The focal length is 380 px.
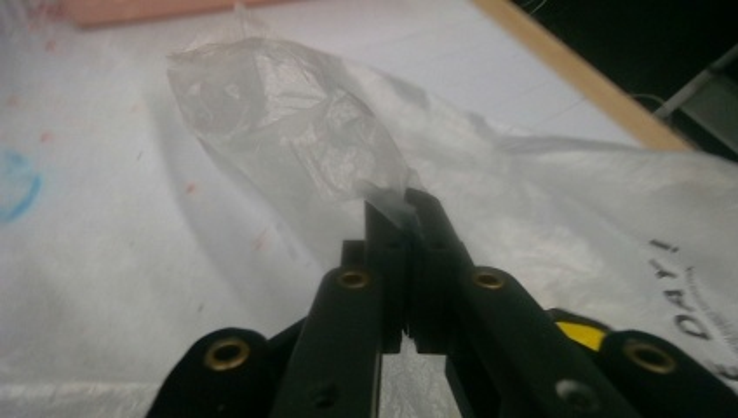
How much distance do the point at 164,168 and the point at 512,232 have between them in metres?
0.188

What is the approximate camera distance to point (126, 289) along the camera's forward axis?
0.151 meters

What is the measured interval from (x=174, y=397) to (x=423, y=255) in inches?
1.99

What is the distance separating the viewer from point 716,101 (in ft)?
3.989

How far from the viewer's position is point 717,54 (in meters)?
1.177

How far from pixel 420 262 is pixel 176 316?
116 mm

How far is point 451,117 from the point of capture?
256 millimetres

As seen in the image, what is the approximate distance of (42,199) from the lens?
163 millimetres

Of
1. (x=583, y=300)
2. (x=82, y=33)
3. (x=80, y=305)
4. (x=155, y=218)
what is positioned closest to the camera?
(x=80, y=305)

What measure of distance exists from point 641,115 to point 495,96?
183mm

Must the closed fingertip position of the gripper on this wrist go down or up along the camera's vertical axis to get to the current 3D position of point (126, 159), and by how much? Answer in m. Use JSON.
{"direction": "up", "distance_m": 0.031}

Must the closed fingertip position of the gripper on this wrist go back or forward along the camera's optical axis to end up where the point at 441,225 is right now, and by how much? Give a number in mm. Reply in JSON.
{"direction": "back", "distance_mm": 21}

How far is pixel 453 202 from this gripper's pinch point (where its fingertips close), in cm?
11.3

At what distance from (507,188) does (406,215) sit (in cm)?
15.4

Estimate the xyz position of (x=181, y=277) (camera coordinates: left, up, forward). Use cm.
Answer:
(7.9, -2.9, 15.9)

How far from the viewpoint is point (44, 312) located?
140 mm

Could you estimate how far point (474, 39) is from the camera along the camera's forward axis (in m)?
0.330

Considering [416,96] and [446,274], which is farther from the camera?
[416,96]

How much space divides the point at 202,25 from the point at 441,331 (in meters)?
0.260

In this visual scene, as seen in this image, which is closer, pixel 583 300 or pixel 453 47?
pixel 583 300

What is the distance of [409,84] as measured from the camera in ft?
0.883

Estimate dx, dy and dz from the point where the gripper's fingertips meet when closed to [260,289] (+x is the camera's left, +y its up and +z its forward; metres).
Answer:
(0.056, -0.029, 0.052)

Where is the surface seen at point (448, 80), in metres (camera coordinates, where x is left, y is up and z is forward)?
(-0.060, 0.096, 0.286)

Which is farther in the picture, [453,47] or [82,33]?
[453,47]

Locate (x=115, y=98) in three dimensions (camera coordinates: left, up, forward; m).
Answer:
(0.135, 0.059, 0.201)

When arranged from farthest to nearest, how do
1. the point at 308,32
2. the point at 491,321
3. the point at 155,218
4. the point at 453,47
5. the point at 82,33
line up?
the point at 453,47
the point at 308,32
the point at 82,33
the point at 155,218
the point at 491,321

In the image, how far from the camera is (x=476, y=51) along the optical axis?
32.0cm
